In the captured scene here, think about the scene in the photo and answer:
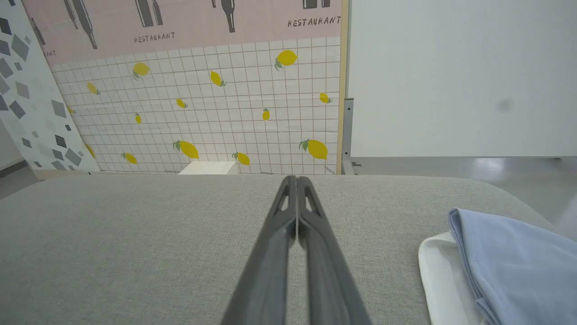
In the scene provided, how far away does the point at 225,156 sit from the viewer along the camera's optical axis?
1.019 m

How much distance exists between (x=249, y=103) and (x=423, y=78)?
28.68 inches

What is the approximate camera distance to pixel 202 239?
29.9 cm

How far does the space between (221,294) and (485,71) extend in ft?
3.894

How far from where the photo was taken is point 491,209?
0.330 metres

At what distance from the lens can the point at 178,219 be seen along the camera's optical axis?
0.340 meters

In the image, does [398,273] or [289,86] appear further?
[289,86]

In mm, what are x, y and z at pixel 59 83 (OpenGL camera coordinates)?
(-1045, 355, -957)

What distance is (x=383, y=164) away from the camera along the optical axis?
112.5 cm

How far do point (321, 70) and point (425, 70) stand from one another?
0.458 metres

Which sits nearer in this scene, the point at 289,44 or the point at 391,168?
the point at 289,44

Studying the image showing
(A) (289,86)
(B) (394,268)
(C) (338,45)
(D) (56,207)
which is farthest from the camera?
(A) (289,86)

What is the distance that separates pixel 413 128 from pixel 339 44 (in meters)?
0.542

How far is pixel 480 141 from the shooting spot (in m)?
1.002

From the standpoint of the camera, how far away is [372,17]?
84.9cm

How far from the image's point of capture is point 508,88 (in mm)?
889

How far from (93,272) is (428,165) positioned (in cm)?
125.2

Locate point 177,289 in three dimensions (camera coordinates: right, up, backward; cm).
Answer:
(-12.1, -13.9, -23.7)

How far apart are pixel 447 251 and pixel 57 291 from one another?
0.457 m

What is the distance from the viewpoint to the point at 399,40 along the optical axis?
871 mm

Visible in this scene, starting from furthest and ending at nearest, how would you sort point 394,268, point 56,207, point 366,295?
point 56,207
point 394,268
point 366,295

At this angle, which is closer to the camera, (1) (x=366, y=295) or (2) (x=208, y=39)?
(1) (x=366, y=295)

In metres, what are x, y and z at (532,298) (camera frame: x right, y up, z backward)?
(0.203, -0.115, -0.174)
